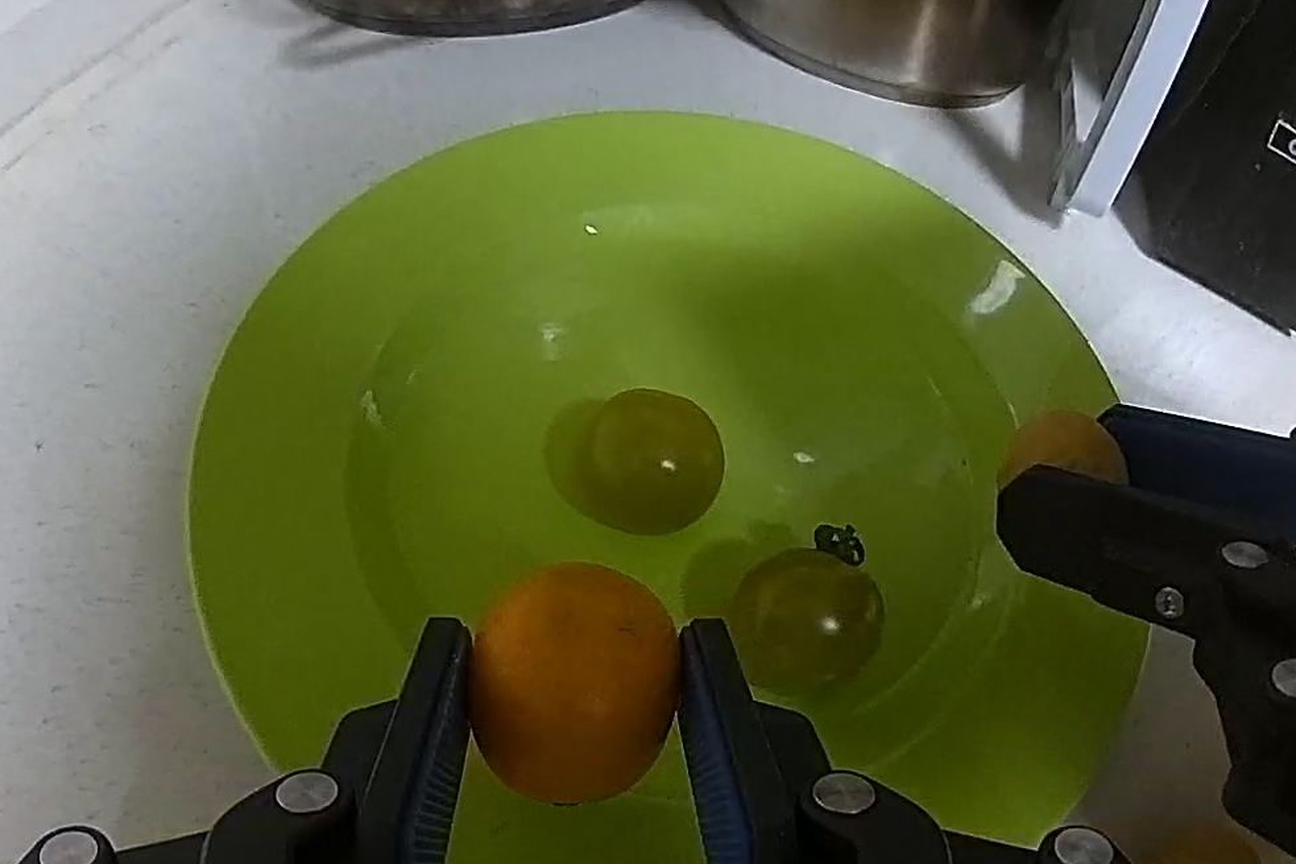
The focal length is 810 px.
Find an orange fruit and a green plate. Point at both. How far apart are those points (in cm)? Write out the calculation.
Orange fruit: pixel (571, 685), depth ~ 10.2 cm
Green plate: pixel (864, 346), depth ~ 19.8 cm
Gap across the image ~ 9.3 cm
Depth gap = 19.8 - 10.2 = 9.6 cm
Straight-line distance = sqrt(gap across the image**2 + depth gap**2) = sqrt(9.3**2 + 9.6**2) = 13.4 cm
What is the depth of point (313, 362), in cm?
18.0
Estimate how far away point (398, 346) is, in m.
0.191
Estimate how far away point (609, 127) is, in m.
0.225
